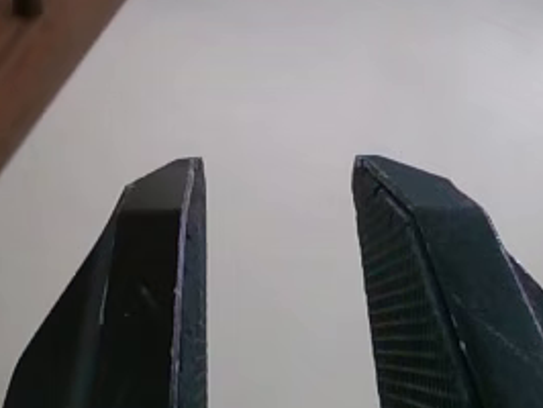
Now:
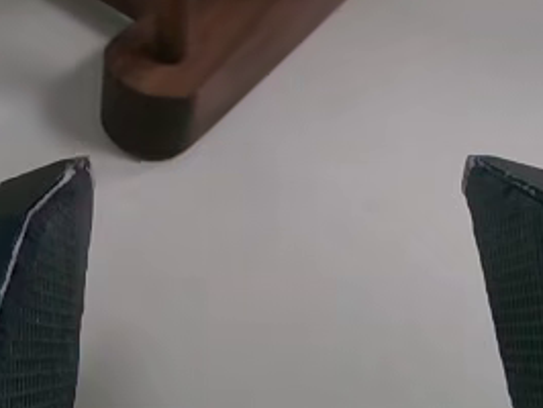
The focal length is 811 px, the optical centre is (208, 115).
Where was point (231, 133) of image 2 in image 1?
out of view
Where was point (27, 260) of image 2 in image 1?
on the gripper
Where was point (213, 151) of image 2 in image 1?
out of view
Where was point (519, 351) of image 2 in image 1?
on the gripper
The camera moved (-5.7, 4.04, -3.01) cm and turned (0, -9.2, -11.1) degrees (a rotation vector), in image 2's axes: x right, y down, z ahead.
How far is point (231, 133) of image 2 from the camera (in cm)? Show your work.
Same point in image 1: out of view, so can't triangulate
Depth by eye ≈ 18.8 cm
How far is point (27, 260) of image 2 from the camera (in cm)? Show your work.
Same point in image 1: it moves with the camera, so can't triangulate
Depth by eye ≈ 7.5 cm
